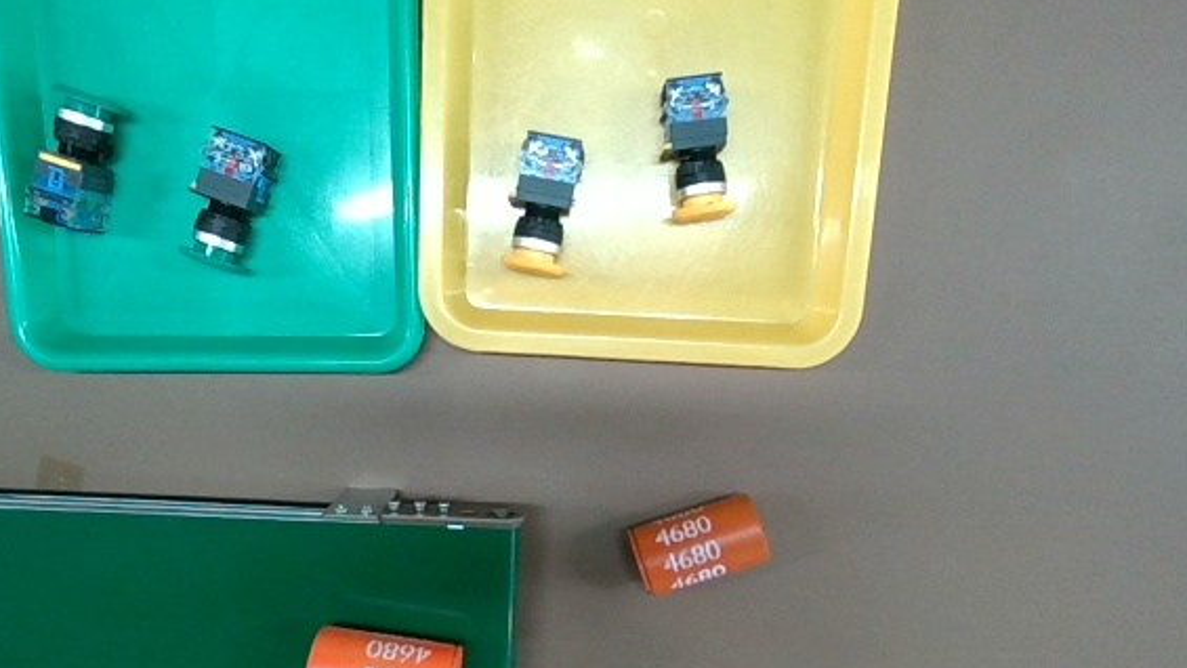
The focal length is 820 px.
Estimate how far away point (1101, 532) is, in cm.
53.5
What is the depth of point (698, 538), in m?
0.499
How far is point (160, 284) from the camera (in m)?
0.508
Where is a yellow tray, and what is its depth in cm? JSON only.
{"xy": [561, 32], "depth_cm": 48.0}
